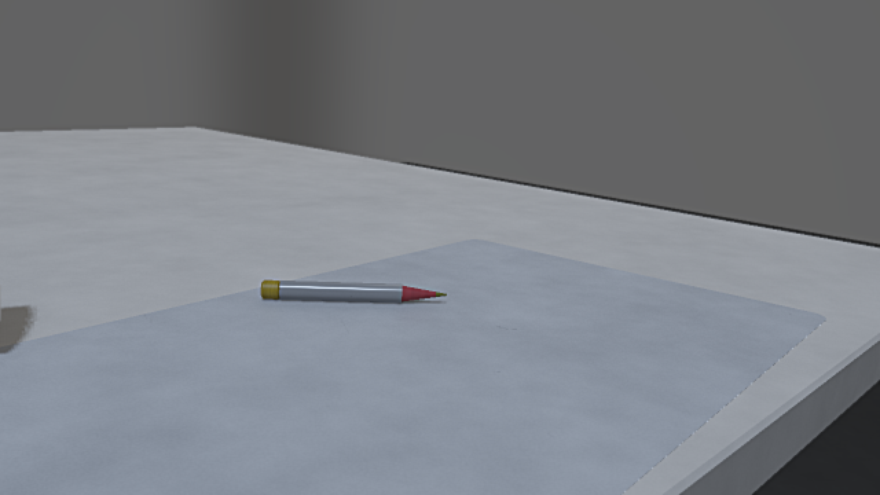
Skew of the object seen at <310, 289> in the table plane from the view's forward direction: 85°
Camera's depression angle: 13°
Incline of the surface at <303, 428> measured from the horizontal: 0°
